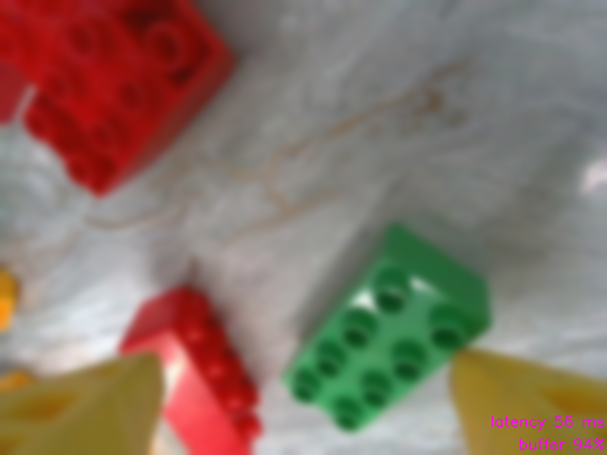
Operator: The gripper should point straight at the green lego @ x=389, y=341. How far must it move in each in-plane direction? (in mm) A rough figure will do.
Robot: right: 22, then up: 1
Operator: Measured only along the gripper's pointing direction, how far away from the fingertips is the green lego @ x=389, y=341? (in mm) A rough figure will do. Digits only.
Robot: 8
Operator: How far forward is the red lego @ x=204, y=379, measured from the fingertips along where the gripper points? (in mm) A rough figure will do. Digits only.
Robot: 22
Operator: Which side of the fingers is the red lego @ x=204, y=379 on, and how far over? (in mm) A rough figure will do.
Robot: left: 35
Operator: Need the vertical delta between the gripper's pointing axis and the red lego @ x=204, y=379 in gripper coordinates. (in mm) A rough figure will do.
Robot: down: 28
